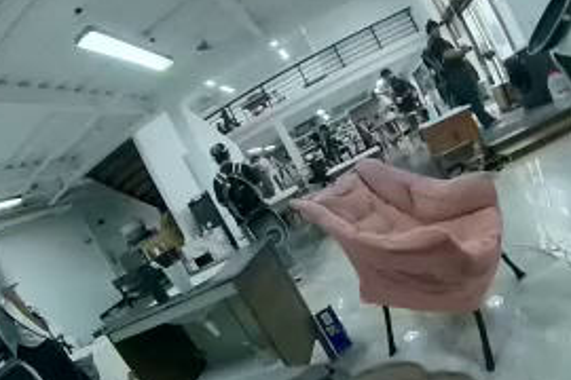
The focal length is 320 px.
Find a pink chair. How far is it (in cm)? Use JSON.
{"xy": [421, 237], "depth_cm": 102.2}
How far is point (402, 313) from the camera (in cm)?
169.5
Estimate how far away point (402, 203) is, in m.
1.57
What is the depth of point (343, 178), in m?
1.61
